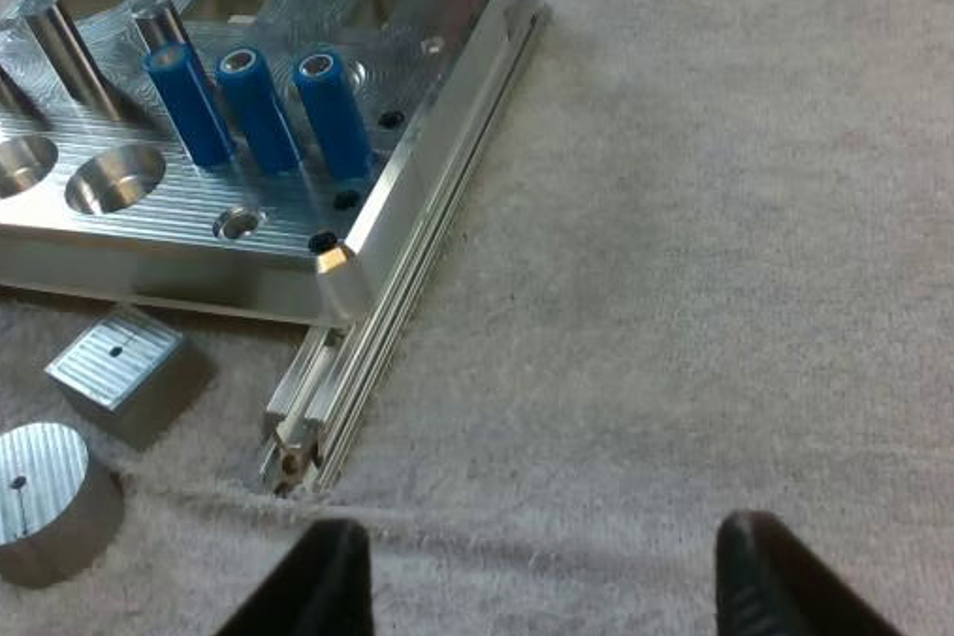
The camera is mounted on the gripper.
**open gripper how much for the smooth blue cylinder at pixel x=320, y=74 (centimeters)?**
Best guess: 1.8 cm.

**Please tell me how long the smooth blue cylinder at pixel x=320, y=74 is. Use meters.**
It's about 0.048 m long.

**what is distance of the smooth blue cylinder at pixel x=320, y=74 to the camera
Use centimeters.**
About 39.7 cm from the camera.

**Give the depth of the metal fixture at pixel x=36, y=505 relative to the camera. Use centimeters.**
Depth: 38.6 cm.

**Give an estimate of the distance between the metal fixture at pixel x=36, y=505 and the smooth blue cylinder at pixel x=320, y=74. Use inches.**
Best guess: 6.8 in.

